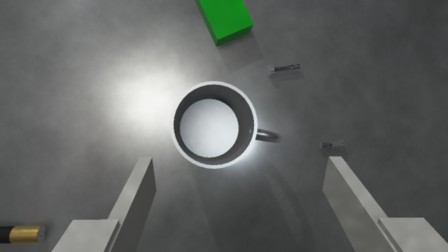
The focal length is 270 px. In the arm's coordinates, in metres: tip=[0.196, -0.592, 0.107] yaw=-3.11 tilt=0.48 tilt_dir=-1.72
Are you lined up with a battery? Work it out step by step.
Battery: pixel (22, 233)
Where the gripper would land: (215, 152)
Error right in the picture ≈ -0.217 m
Error up in the picture ≈ -0.086 m
Picture right, in the arm's axes = (cos(yaw), sin(yaw)) = (cos(-3.11), sin(-3.11)) = (-1.000, -0.032)
Picture up, in the arm's axes = (-sin(yaw), cos(yaw)) = (0.032, -1.000)
Move = error right × picture right + error up × picture up = -0.217 × (-1.000, -0.032) + (-0.086) × (0.032, -1.000) = (0.214, 0.093) m
Target = tip + move = (0.196, -0.592) + (0.214, 0.093) = (0.410, -0.499) m
Distance to move = √(0.214² + 0.093²) = 0.233 m
Lined up (within 0.02 m)? 0.233 ≥ 0.02, so no
